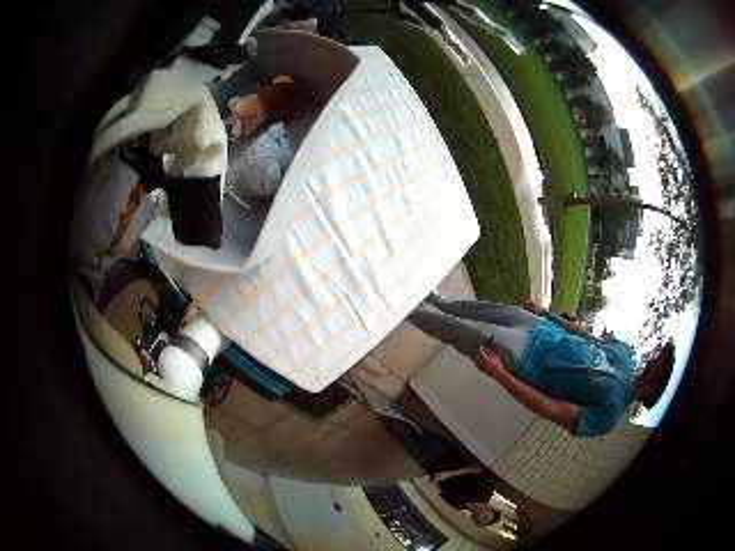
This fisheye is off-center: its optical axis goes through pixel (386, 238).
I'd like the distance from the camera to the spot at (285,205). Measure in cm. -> Roughly 24.8 centimetres.
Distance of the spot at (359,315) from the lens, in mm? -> Close to 389 millimetres.
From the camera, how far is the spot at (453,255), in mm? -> Its depth is about 506 millimetres.
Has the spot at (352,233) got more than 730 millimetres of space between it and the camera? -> no
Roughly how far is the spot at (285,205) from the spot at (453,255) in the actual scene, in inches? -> That's roughly 18.0 inches.
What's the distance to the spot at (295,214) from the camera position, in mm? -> 300 millimetres or so.
